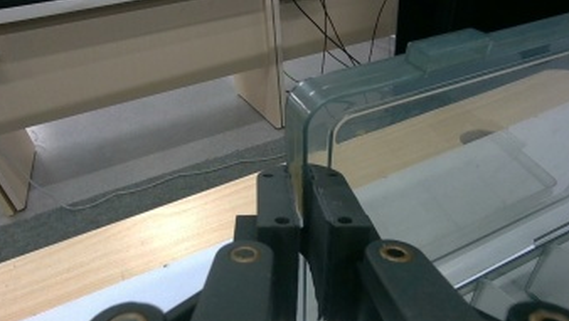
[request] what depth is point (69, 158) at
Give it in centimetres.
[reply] 170.9 cm
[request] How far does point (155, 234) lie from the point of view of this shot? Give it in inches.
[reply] 12.5 in
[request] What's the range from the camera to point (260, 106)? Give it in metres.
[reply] 1.912 m
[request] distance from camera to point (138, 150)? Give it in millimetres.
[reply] 1722 mm
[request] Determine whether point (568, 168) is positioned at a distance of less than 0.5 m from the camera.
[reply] yes
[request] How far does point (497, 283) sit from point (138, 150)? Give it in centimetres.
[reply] 173.1 cm
